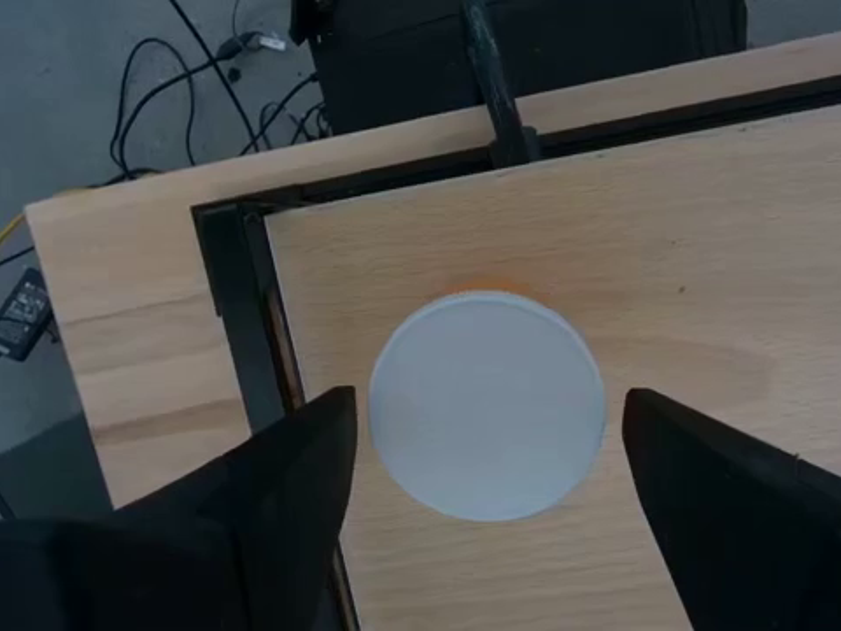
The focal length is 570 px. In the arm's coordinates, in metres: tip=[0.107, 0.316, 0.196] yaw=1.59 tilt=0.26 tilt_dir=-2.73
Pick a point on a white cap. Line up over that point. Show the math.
White cap: pixel (487, 379)
Going straight down, the gripper lands at: (501, 419)
Gap right in the picture ≈ -0.002 m
Gap up in the picture ≈ 0.011 m
Picture right, in the arm's axes = (cos(yaw), sin(yaw)) = (cos(1.59), sin(1.59)) = (-0.019, 1.000)
Picture up, in the arm's axes = (-sin(yaw), cos(yaw)) = (-1.000, -0.019)
Move = gap right × picture right + gap up × picture up = -0.002 × (-0.019, 1.000) + 0.011 × (-1.000, -0.019) = (-0.011, -0.002) m
New position = tip + move = (0.107, 0.316) + (-0.011, -0.002) = (0.096, 0.314) m
Length of the move = √((-0.011)² + (-0.002)²) = 0.011 m
Lined up before moving (within 0.02 m)? 0.011 < 0.02, so yes
